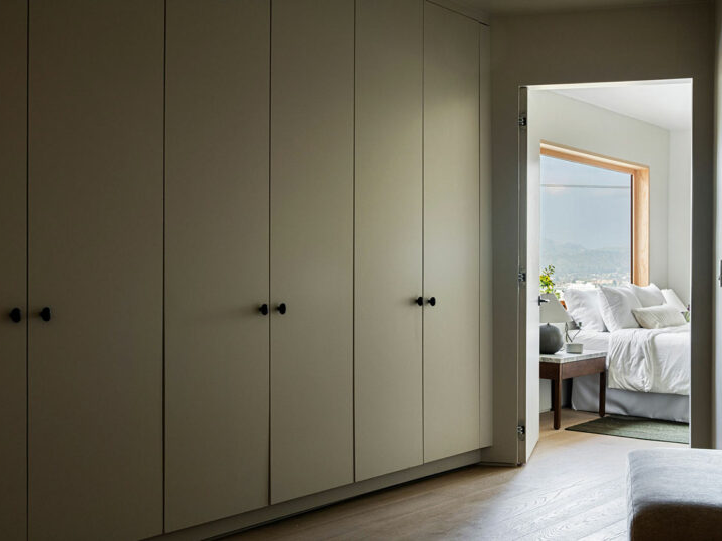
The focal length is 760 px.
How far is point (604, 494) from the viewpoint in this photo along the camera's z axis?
351 cm

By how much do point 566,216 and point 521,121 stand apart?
2801mm

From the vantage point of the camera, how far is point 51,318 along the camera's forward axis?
2461 millimetres

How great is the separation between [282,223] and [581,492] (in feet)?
6.14

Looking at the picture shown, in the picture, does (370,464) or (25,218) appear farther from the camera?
(370,464)

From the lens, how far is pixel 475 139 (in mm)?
4015

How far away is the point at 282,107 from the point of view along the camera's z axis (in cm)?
313

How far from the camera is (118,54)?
2.63m

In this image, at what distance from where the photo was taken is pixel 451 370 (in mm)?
3870

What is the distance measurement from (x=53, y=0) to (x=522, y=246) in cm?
257

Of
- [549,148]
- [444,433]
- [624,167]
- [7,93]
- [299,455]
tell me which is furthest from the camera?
[624,167]

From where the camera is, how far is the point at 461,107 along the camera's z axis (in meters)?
3.94

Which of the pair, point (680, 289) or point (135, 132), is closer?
point (135, 132)

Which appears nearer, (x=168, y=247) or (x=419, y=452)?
(x=168, y=247)

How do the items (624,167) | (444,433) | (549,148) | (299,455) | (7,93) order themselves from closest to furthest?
(7,93) < (299,455) < (444,433) < (549,148) < (624,167)

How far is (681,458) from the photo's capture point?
93.0 inches

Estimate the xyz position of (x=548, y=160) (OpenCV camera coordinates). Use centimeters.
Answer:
(156, -92, 634)

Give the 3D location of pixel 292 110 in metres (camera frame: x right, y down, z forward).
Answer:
(-0.29, -0.66, 3.17)

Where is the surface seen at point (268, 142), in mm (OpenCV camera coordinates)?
(-374, -516, 3079)

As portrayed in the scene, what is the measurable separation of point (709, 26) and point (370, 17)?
69.0 inches

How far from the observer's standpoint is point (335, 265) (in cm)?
333

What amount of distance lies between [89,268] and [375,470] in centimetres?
164

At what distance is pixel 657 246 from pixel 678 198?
0.55 metres
